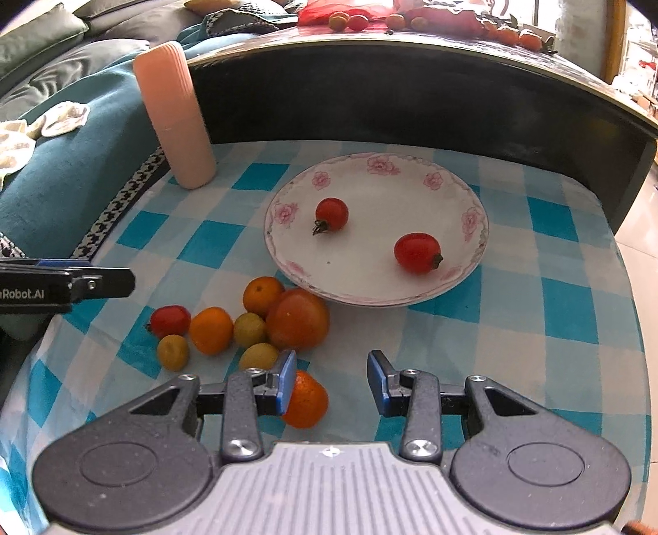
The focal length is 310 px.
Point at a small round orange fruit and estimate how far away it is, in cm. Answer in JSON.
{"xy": [211, 327], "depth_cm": 20.0}
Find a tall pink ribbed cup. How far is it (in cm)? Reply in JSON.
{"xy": [161, 69], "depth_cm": 21.7}
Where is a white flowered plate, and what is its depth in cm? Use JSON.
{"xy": [394, 196], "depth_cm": 28.2}
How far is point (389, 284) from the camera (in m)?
0.23
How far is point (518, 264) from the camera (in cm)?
22.9
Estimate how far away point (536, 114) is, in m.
0.24
